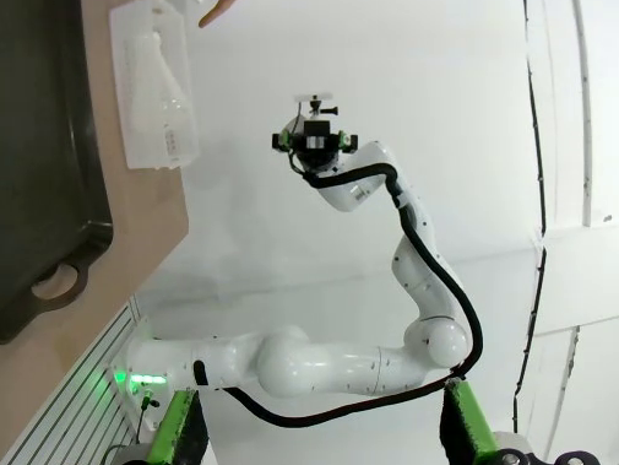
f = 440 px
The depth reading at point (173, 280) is 1.75 metres.
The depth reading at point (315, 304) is 1.79 metres.
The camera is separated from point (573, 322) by 1.71 metres.
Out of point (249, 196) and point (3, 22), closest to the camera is point (3, 22).
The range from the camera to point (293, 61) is 1.47 metres.
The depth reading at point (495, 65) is 1.43 metres.
